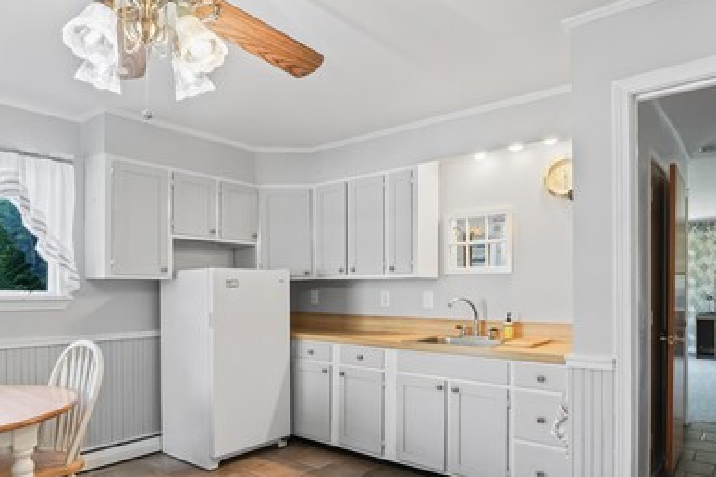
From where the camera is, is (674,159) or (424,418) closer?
(424,418)

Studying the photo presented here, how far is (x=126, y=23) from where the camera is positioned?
1.59 meters

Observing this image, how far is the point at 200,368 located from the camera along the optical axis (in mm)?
3475

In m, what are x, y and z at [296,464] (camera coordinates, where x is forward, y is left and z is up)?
(3.46, 0.42, -1.57)

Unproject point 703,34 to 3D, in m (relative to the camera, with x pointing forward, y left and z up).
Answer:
(2.06, -1.29, 0.75)

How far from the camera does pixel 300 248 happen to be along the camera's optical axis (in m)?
4.35

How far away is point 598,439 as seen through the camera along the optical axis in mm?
2125

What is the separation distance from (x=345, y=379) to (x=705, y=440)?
2.92 meters

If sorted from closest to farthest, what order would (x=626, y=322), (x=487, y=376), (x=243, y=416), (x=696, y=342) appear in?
(x=626, y=322) < (x=487, y=376) < (x=243, y=416) < (x=696, y=342)

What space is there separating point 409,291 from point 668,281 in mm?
1733

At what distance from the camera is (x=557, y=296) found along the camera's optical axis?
3.32m

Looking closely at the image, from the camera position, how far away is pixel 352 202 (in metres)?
4.16

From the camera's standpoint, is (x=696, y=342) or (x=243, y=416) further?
(x=696, y=342)

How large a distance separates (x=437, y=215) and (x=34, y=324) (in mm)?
2806

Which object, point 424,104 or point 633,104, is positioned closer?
point 633,104

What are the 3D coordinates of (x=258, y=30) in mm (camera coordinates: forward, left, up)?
(1749, 315, 647)

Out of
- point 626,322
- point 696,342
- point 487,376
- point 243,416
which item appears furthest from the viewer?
point 696,342

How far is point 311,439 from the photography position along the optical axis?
3.82 m

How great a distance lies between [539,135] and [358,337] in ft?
5.85

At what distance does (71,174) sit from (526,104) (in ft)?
9.86

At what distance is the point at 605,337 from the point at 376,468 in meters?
1.91

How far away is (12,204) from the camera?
345cm

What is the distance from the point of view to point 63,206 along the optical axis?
3.49 metres
